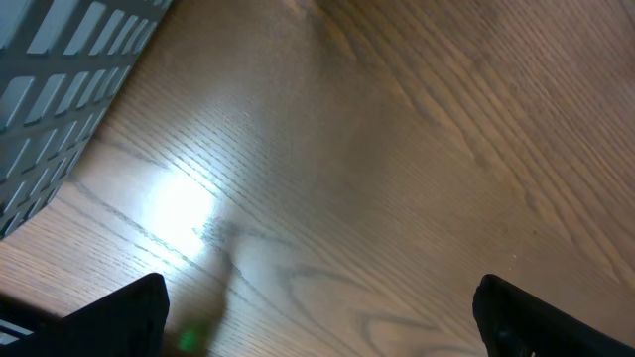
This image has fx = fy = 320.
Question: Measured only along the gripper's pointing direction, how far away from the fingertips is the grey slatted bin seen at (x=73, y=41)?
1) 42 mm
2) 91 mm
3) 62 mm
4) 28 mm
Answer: 2) 91 mm

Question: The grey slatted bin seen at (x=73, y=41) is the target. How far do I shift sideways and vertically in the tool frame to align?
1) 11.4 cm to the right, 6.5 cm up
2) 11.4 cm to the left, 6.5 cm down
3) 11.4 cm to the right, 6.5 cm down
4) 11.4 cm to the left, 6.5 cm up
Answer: 4) 11.4 cm to the left, 6.5 cm up

